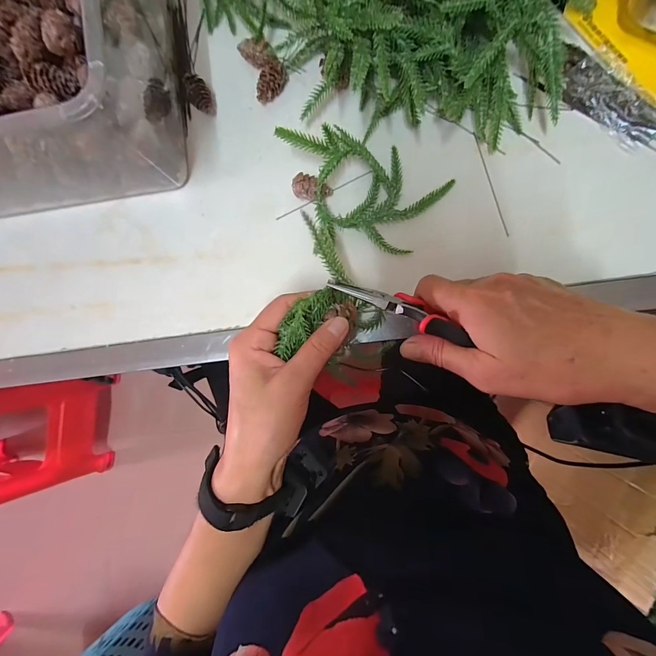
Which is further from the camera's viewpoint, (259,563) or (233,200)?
(233,200)

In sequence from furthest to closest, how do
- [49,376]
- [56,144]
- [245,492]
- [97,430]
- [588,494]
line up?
[97,430], [588,494], [49,376], [56,144], [245,492]

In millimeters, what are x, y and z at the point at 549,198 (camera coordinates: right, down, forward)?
(198, -116, 303)

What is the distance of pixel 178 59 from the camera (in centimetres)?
33.6

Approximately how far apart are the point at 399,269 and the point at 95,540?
2.315m

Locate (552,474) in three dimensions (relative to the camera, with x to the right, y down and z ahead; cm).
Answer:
(46.8, 30.5, 70.6)

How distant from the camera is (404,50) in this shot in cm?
26.2

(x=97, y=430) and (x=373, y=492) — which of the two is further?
(x=97, y=430)

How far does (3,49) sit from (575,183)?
484 millimetres

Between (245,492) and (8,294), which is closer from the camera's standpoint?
(245,492)

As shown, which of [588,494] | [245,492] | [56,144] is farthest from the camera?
[588,494]

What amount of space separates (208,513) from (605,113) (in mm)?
451

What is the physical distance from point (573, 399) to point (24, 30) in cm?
44.9

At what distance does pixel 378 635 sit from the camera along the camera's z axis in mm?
177

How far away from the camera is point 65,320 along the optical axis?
1.136 ft

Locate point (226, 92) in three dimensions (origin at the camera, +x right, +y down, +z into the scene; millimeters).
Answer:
(-101, -234, 335)

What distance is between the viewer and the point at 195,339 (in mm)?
335

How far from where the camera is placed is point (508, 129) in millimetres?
305

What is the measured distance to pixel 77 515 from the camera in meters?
1.754

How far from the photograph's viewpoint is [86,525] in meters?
1.773

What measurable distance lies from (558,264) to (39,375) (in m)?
0.514

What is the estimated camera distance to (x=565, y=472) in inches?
26.85

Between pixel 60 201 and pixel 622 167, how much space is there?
519 millimetres
